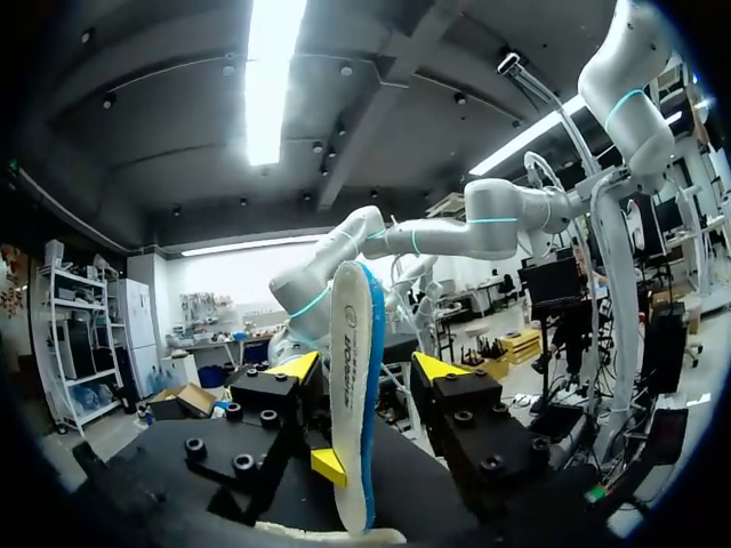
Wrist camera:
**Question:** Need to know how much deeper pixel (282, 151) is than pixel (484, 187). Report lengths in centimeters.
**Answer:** 257 cm

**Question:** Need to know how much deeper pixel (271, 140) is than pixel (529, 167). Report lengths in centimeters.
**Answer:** 113 cm

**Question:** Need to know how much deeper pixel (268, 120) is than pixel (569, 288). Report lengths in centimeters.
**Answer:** 52 cm

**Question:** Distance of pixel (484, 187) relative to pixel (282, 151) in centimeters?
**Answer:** 332 cm

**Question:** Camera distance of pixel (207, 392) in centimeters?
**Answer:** 121 cm

